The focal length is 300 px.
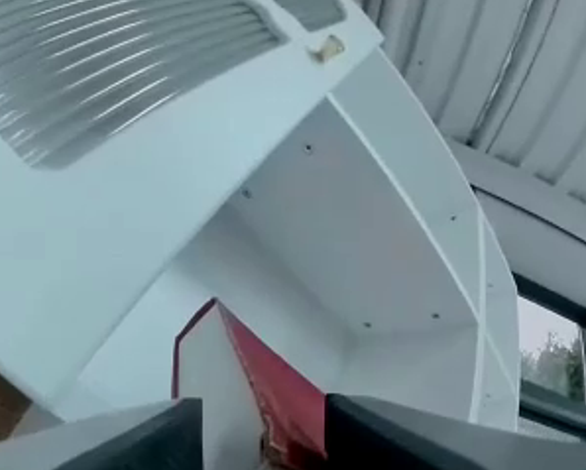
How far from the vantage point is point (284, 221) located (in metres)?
0.440

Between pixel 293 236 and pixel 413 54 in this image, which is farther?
pixel 413 54

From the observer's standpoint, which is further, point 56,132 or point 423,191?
point 423,191

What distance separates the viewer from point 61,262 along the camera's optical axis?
0.314 feet

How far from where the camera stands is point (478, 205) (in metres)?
0.625

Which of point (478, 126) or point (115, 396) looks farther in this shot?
point (478, 126)

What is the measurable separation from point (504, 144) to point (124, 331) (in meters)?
1.901

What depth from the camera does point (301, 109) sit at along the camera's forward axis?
9.13 inches

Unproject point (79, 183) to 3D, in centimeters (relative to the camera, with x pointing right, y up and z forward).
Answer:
(-9.1, 2.3, 10.9)

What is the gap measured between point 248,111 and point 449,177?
56.5cm

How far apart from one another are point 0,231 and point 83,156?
0.049m

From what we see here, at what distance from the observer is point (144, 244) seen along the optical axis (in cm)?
12.0

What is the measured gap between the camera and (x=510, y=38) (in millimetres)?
1123

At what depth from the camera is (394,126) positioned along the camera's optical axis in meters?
0.587

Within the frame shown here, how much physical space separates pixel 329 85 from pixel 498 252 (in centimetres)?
64.7

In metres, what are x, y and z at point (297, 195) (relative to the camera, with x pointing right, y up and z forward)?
(0.007, 0.053, 0.397)

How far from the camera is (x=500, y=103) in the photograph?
4.399 ft

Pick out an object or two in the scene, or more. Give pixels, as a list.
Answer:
- red hardcover book (278, 386)
